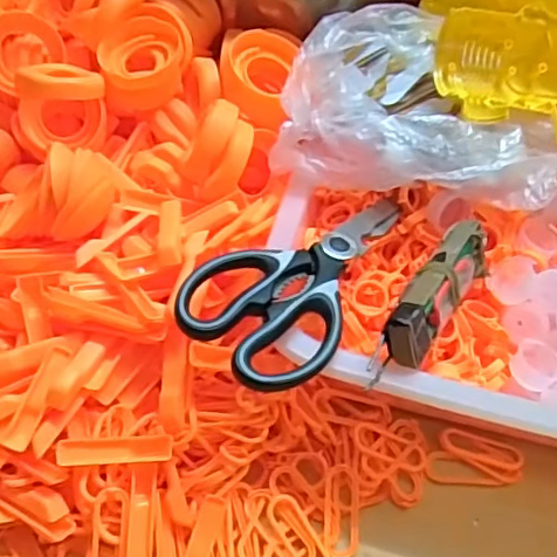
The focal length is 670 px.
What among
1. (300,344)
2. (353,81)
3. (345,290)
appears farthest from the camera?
(353,81)

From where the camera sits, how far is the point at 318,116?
0.441 m

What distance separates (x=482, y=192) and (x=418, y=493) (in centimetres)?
19.5

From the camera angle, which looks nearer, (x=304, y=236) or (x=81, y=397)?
(x=81, y=397)

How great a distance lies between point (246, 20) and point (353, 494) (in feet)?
1.193

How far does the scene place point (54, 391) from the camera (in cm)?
37.0

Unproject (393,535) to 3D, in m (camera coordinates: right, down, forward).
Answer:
(0.070, 0.156, 0.401)

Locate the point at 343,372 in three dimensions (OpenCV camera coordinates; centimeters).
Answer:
(3.5, 5.1, 35.9)

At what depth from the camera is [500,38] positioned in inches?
17.45

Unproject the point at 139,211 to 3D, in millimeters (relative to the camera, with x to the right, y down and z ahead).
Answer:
(-91, -44, 441)

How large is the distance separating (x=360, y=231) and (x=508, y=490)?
0.187m

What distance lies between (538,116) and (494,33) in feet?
0.204

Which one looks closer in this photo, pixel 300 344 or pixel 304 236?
pixel 300 344

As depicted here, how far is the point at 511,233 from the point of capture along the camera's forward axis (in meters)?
0.443

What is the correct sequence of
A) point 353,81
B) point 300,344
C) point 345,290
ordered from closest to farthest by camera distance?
point 300,344, point 345,290, point 353,81

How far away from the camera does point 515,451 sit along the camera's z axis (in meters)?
0.425

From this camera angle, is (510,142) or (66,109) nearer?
(510,142)

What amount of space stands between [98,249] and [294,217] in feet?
0.411

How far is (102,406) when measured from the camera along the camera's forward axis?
39.4cm

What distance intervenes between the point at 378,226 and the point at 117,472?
0.222 metres

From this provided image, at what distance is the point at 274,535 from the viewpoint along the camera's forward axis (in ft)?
1.264

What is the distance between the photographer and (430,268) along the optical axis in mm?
383

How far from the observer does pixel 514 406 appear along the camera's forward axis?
36.3cm
